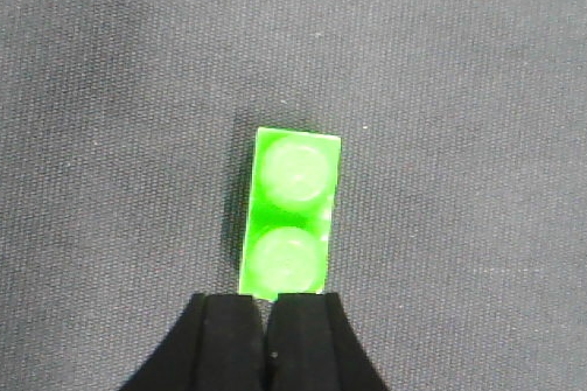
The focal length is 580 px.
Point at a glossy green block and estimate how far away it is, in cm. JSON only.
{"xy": [295, 163], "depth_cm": 19.9}
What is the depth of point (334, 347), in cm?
9.1
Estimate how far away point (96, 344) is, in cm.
23.9
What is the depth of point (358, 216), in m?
0.245
